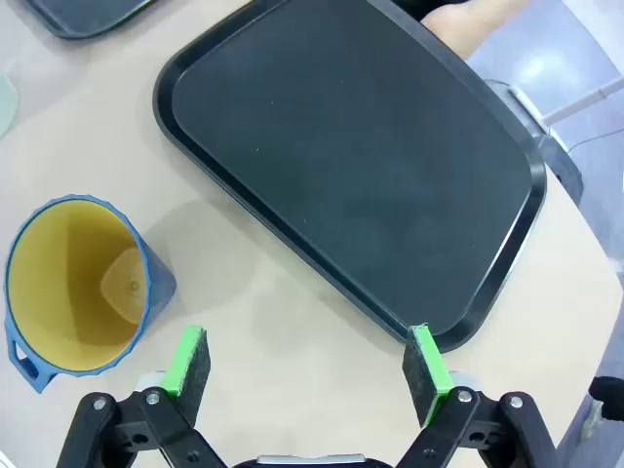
[request] What's the 3D distance the spot at <74, 379> to the spot at <116, 191> in inches?
[reply] 6.1 in
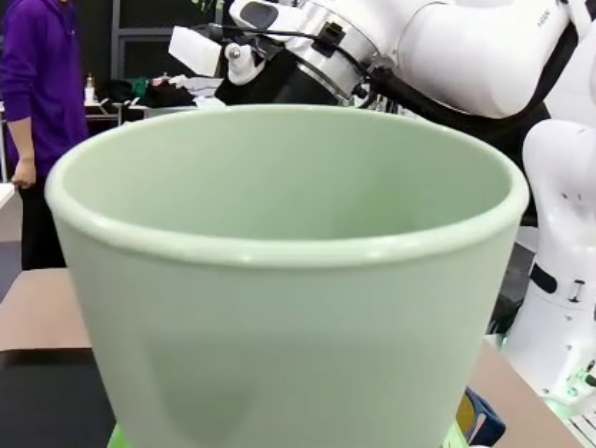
[request] What's the 3D distance the spot at <39, 385> to the spot at <493, 166> in inches?
[reply] 18.8 in
